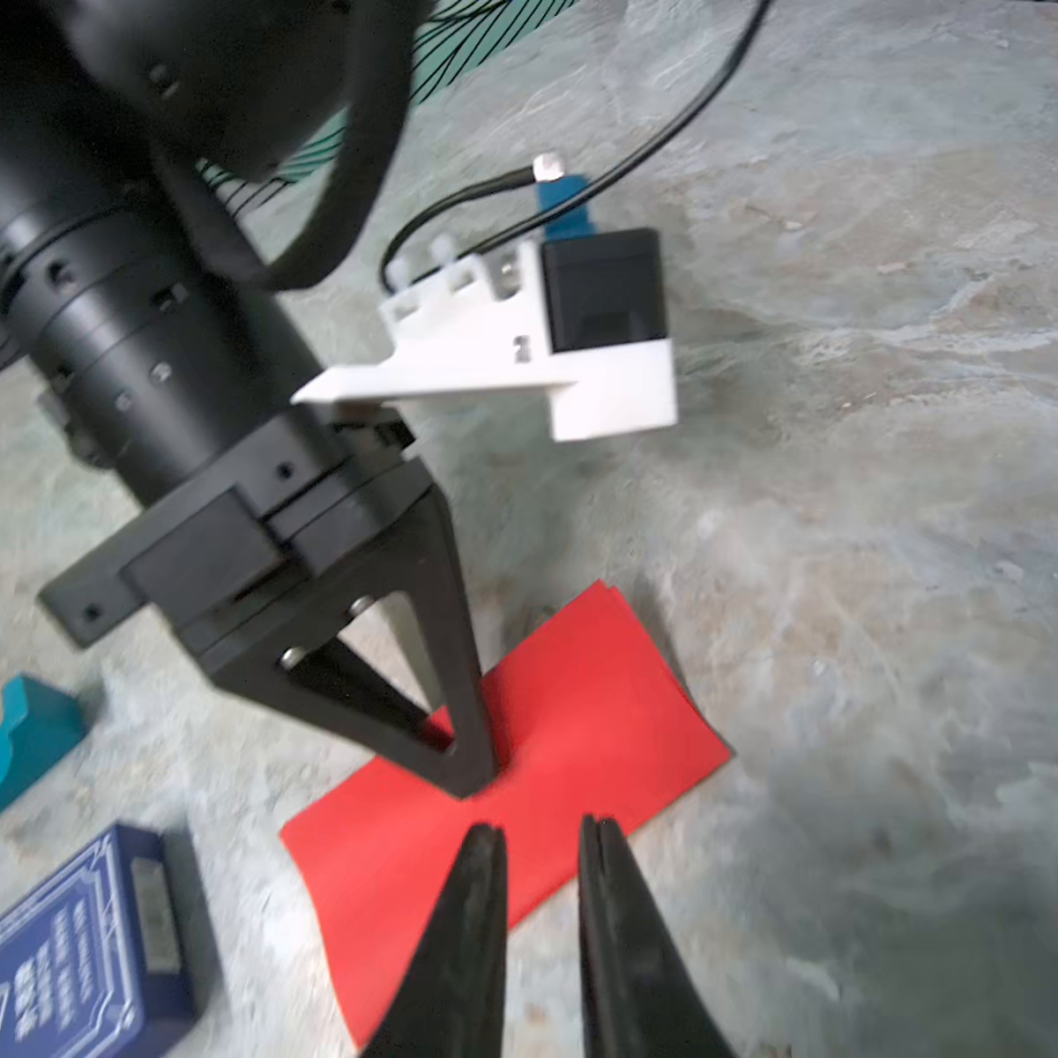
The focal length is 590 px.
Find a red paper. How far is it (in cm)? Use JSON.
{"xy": [607, 743], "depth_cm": 17.2}
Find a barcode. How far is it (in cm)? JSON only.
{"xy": [160, 949], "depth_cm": 17.3}
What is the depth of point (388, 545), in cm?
14.0
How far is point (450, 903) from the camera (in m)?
0.077
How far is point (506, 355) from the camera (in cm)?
14.7
